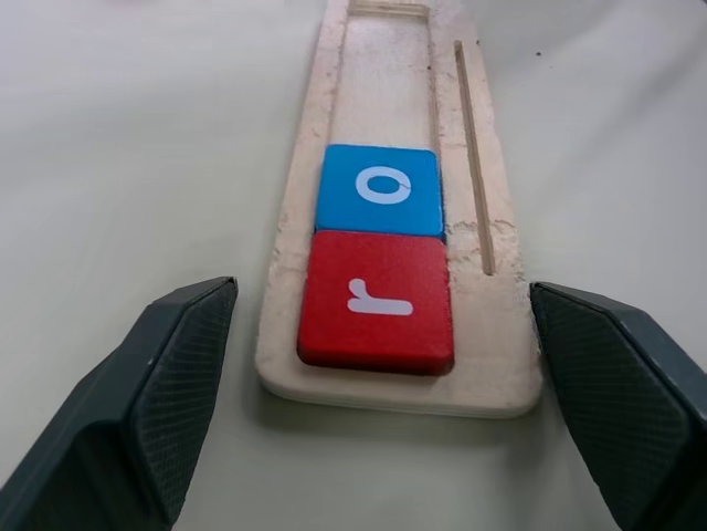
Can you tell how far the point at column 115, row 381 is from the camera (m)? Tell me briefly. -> 0.060 m from the camera.
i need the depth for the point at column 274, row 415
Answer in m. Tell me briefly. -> The depth is 0.094 m.
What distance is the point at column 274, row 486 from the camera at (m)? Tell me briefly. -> It's 0.085 m away.
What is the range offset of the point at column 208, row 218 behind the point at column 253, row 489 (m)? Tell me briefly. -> The gap is 0.037 m.
